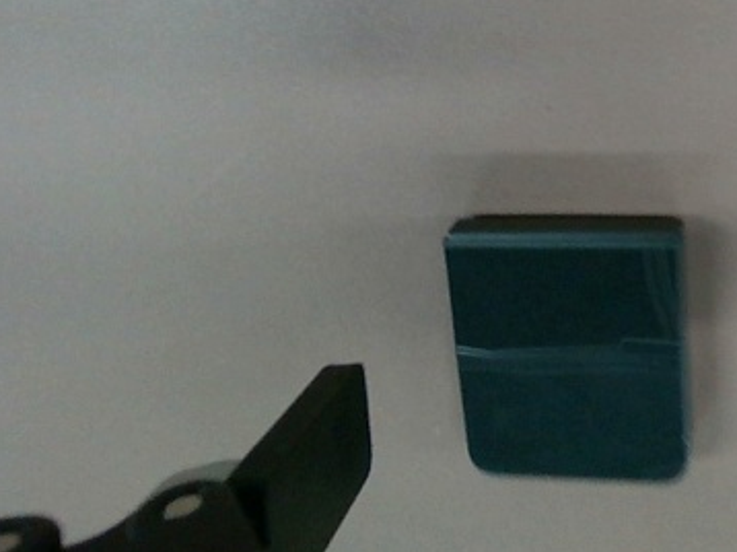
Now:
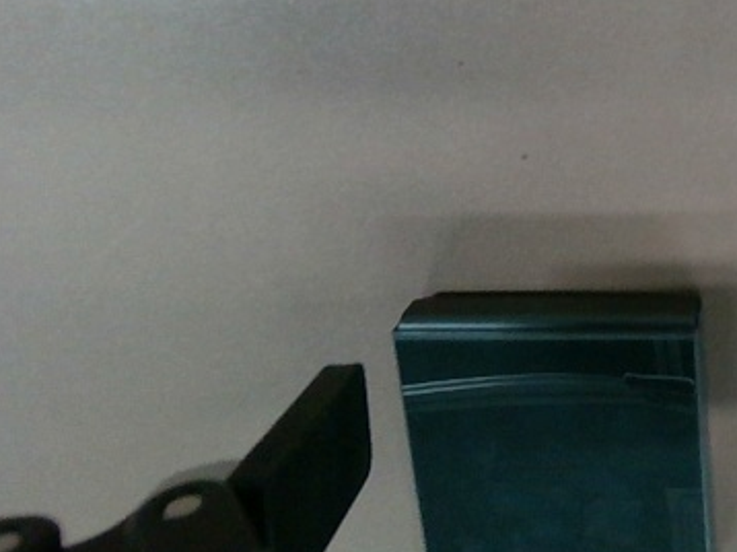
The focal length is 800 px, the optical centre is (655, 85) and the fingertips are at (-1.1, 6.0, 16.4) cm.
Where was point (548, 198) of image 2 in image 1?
[568, 141]
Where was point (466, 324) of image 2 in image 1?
[500, 236]
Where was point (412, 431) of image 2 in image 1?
[456, 324]
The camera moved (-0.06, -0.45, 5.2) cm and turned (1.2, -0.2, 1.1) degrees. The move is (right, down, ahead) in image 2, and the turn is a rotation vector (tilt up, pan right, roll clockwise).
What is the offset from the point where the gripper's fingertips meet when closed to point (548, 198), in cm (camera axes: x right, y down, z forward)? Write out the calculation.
In image 1: (568, 141)
Lens distortion: small
Without the rotation = (568, 141) rotated by (-1.2, 0.2, -1.1) degrees = (572, 159)
Shift in y = 159 - 198 = -39 px
Pixels from centre = 159 - 85 = 74 px
Depth = (focal length * move down - pixels from centre * move ahead) / shift = (800 * (-0.45) - 74 * 5.2) / (-39) = (-360 - 384.8) / (-39) = -744.8 / (-39) = 19.1 cm
Right of the camera = (x - centre x) * depth / focal length = (548 - 655) * 19.1 / 800 = -2.6 cm
Down from the camera = (y - centre y) * depth / focal length = (198 - 85) * 19.1 / 800 = 2.7 cm
Offset = (right, down, depth) - fingertips = (-2.6, 2.7, 19.1) - (-1.1, 6.0, 16.4) = (-1.5, -3.3, 2.7) cm
If I closed now, would that point be between the fingertips? no
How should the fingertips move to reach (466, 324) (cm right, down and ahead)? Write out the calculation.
In image 1: (500, 236)
Lens distortion: small
Without the rotation = (500, 236) rotated by (-1.2, 0.2, -1.1) degrees = (505, 256)
Shift in y = 256 - 324 = -68 px
Pixels from centre = 256 - 85 = 171 px
Depth = (focal length * move down - pixels from centre * move ahead) / shift = (800 * (-0.45) - 171 * 5.2) / (-68) = (-360 - 889.2) / (-68) = -1249.2 / (-68) = 18.4 cm
Right of the camera = (x - centre x) * depth / focal length = (466 - 655) * 18.4 / 800 = -4.3 cm
Down from the camera = (y - centre y) * depth / focal length = (324 - 85) * 18.4 / 800 = 5.5 cm
Offset = (right, down, depth) - fingertips = (-4.3, 5.5, 18.4) - (-1.1, 6.0, 16.4) = (-3.2, -0.5, 2.0) cm
If I closed now, would that point be between the fingertips? no
